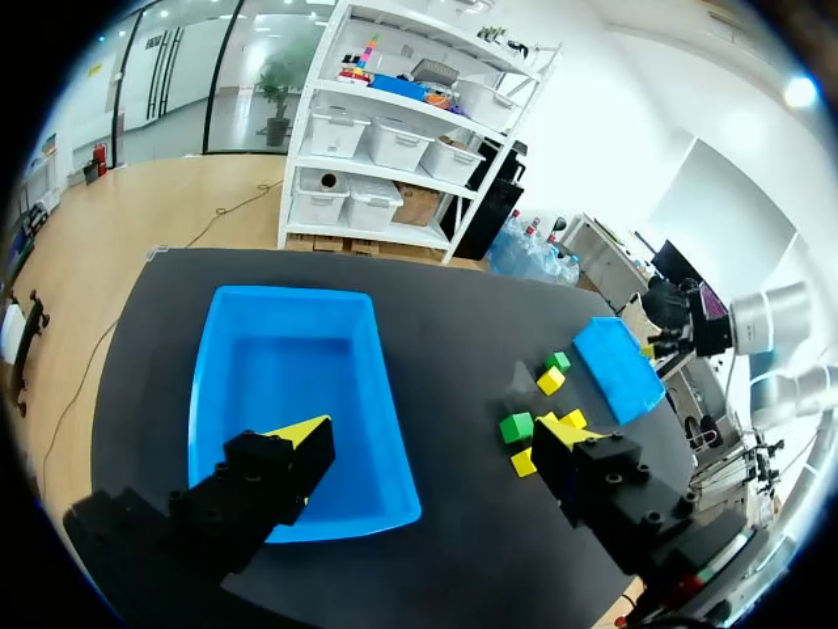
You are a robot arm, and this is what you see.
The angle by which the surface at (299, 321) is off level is 88 degrees.
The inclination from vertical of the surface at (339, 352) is 88 degrees.
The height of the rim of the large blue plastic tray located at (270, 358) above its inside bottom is 6.8 centimeters.
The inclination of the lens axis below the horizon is 42 degrees.
